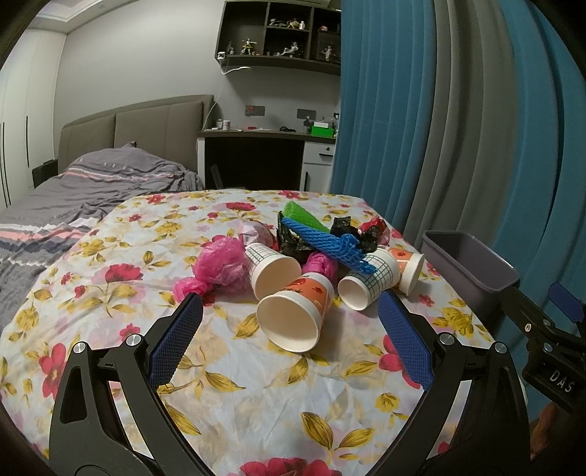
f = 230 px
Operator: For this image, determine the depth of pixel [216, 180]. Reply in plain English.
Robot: Around 1.59 m.
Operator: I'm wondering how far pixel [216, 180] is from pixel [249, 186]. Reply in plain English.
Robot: Just about 0.27 m.
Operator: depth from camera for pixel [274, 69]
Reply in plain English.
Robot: Looks like 1.53 m.
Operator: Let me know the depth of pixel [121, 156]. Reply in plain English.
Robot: Approximately 1.23 m.
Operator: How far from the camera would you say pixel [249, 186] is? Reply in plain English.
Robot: The depth is 1.70 m.
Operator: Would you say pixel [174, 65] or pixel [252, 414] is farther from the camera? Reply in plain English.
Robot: The more distant is pixel [174, 65].
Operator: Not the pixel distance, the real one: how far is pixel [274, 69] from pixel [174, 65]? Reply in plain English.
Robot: Looks like 0.91 m.
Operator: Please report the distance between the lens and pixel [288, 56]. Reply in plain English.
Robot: 1.34 m from the camera.
